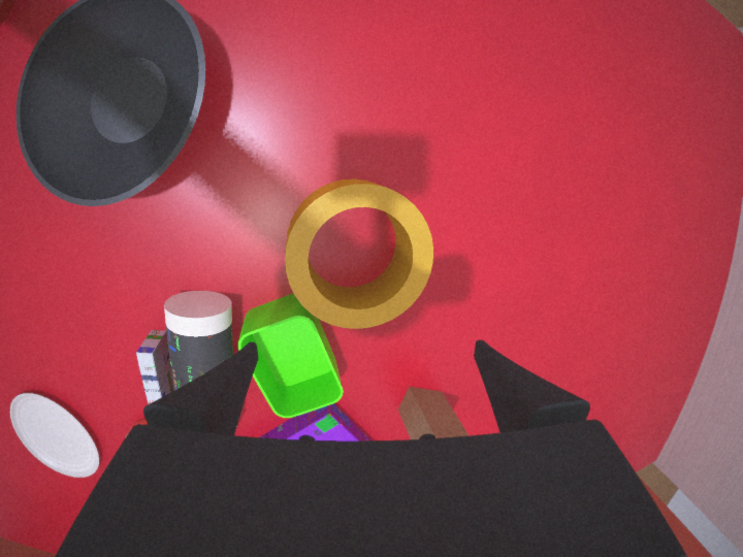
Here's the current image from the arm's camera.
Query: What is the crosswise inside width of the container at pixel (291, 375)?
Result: 58 millimetres
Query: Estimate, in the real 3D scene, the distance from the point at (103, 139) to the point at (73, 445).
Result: 349 millimetres
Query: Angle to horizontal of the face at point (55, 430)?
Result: 0°
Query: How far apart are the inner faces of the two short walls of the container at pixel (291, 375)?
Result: 84 millimetres
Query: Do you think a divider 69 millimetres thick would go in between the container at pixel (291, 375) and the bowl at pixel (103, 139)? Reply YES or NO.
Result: YES
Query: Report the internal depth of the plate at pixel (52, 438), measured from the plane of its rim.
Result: 7 millimetres
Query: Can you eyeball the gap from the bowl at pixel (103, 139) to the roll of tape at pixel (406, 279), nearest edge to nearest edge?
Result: 92 millimetres
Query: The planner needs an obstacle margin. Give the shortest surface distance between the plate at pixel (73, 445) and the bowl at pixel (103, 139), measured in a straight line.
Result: 243 millimetres
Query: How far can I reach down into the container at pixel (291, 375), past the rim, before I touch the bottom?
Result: 45 millimetres
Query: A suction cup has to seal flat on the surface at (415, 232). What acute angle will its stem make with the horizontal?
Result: 89°
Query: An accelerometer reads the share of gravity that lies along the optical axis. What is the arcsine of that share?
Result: 68°
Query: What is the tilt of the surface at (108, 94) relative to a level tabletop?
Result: 0°
